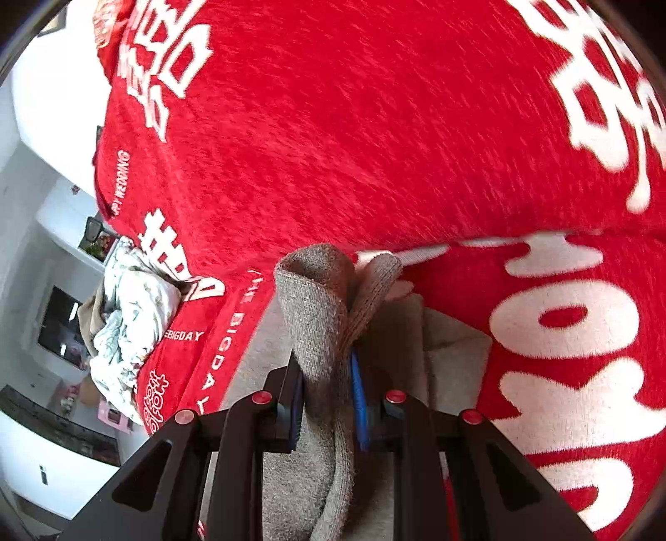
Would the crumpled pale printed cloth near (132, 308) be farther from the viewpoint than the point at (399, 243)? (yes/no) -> Yes.
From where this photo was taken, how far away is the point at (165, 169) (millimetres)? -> 349 millimetres.
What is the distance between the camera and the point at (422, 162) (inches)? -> 5.8 inches.
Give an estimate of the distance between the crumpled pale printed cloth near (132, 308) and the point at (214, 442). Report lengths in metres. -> 0.841 metres.
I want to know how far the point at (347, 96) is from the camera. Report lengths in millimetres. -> 141 millimetres.
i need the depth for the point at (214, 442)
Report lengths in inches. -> 2.5 inches.
